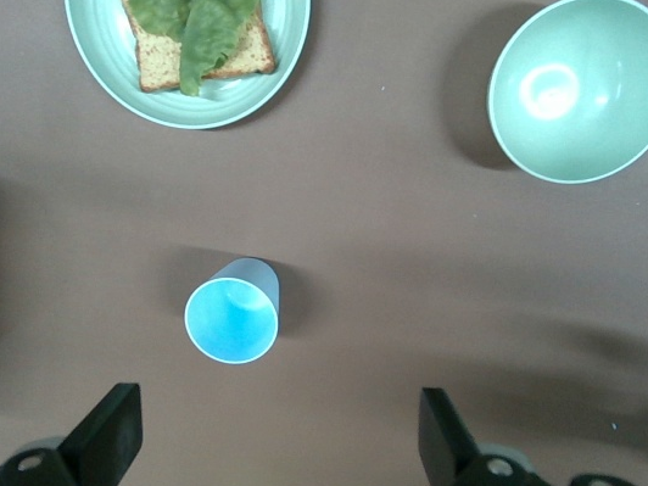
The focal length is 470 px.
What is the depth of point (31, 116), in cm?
43.2
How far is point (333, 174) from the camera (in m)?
0.430
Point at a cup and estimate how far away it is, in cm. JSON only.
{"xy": [232, 311], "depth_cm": 46.2}
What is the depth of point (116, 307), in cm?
48.1
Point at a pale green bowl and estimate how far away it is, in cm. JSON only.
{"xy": [587, 76], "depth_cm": 38.1}
